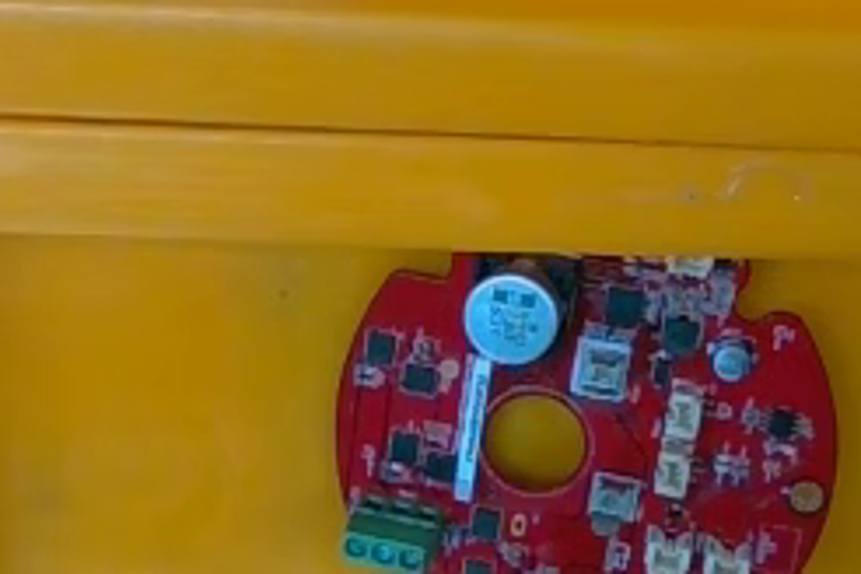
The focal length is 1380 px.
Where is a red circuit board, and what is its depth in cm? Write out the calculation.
Pixel: (761, 467)
Edges: (341, 472), (834, 472)
Span in the image = 834 - 341 = 493 px
Actual span ≈ 8.9 cm
Distance from the camera = focal length * actual span / span in the image = 1380 * 8.9 / 493 = 24.9 cm
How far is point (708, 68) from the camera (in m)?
0.174
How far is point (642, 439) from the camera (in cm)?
24.5
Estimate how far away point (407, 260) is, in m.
0.245
